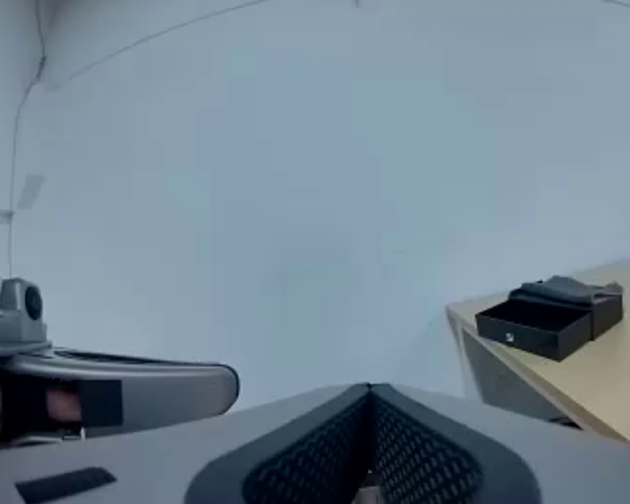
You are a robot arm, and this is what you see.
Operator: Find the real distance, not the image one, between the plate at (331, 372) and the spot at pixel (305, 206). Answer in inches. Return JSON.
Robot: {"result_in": null}
Operator: At which pixel can you see the box, and how far away, in inches? Return JSON.
Robot: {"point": [551, 316], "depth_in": 20}
Operator: How far does the camera sit from the spot at pixel (324, 0), in inches? Return JSON.
Robot: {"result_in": 39}
